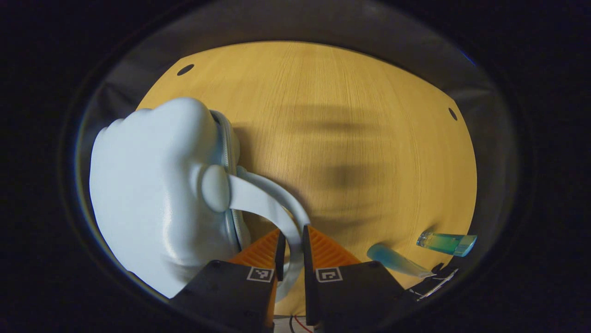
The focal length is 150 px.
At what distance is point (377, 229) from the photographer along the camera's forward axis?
17.2cm

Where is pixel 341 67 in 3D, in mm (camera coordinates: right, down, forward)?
(91, -227, 217)

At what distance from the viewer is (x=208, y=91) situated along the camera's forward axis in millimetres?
202

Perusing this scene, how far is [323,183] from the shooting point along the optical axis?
0.589 ft

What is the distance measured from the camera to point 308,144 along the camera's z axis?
0.19 metres

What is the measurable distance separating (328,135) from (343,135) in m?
0.02

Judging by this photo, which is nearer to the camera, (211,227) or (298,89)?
(211,227)

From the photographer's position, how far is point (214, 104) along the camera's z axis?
7.76 inches

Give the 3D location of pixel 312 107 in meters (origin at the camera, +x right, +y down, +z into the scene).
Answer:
(0.024, -0.100, 0.197)

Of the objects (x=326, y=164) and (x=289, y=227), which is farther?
(x=326, y=164)

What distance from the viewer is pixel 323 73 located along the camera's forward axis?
0.695 ft

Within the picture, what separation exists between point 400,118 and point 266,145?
0.776ft

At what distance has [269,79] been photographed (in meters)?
0.20

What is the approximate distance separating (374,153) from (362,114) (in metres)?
0.07

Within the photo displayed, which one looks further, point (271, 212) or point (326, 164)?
point (326, 164)

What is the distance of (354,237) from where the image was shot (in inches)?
6.69

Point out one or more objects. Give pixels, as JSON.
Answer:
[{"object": "pale-blue suitcase", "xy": [152, 194]}]

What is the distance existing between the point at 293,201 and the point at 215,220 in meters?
0.08
